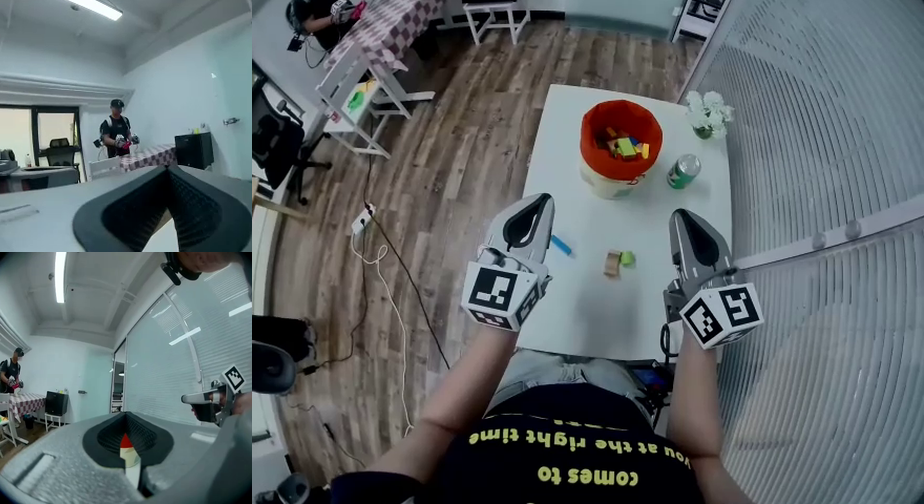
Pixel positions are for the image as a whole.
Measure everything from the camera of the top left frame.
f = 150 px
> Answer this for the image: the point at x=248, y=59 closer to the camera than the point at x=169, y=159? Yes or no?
yes
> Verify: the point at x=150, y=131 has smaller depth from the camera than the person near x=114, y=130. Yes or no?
no
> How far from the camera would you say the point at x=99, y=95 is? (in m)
3.36 meters
